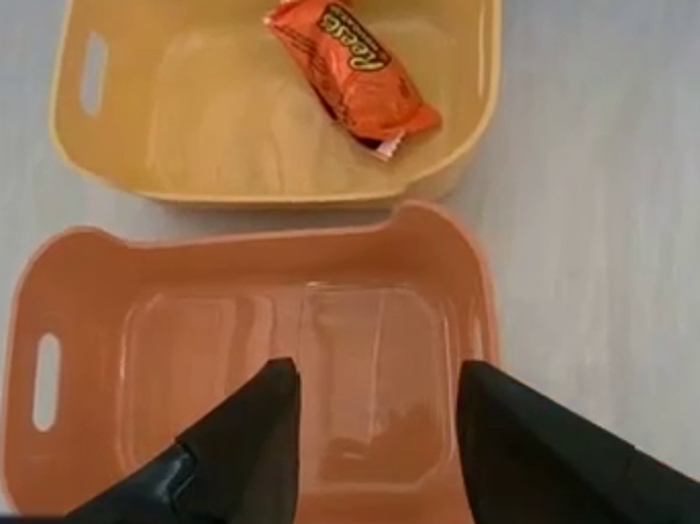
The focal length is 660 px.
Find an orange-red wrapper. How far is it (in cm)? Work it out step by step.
Position in the image: (362, 82)
Edge pixels: (319, 93), (382, 45)
Size in the image = √((382 - 319)² + (93 - 45)²) = 79 px
Real size ≈ 3.0 cm
Distance = focal length · real size / size in the image = 660 · 3.0 / 79 = 25.1 cm
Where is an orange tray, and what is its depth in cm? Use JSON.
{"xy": [362, 300], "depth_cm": 25.1}
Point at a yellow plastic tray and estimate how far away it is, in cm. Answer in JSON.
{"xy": [194, 123], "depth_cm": 28.4}
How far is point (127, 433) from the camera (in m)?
0.26
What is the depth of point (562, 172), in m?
0.25
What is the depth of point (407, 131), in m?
0.25
